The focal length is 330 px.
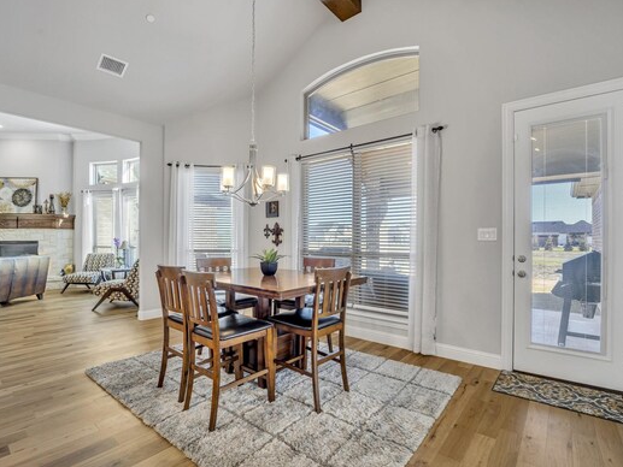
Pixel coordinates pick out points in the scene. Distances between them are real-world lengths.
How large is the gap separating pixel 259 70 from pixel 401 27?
201 centimetres

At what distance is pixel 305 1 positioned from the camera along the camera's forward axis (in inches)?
157

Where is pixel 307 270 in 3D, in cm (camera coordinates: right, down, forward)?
(-3, 38, 333)

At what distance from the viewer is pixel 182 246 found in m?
4.86

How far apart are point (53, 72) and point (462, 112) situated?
14.1 ft

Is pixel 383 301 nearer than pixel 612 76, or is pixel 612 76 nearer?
pixel 612 76

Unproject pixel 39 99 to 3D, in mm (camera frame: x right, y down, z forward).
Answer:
(-3116, -1535, 3955)

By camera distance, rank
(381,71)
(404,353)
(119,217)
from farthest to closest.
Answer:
(119,217) > (381,71) > (404,353)

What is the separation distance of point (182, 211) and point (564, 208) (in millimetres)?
4534

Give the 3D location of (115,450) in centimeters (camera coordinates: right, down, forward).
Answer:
(-107, 120, 182)

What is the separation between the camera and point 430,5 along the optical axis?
334 cm

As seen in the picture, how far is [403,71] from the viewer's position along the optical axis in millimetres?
3696

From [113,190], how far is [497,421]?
825 cm

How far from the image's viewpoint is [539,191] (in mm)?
2684

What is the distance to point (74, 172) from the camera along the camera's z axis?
26.1ft

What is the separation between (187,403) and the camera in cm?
219

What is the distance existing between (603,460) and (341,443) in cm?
138

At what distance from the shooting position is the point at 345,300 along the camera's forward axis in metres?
2.49

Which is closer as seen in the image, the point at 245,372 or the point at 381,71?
the point at 245,372

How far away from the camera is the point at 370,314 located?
380 cm

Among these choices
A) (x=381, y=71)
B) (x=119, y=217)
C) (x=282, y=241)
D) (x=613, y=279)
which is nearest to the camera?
(x=613, y=279)

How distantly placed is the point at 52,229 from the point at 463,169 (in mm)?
8617
